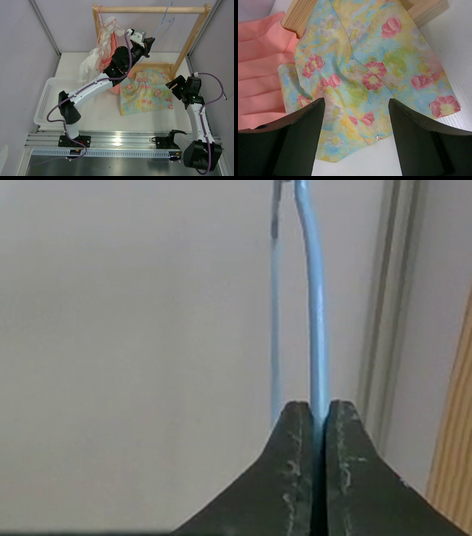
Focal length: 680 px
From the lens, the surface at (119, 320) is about 55.6 cm away.
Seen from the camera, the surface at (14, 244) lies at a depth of 48.2 cm.
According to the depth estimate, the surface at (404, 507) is 8.6 cm from the camera.
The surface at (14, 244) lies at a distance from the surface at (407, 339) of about 42.9 cm.
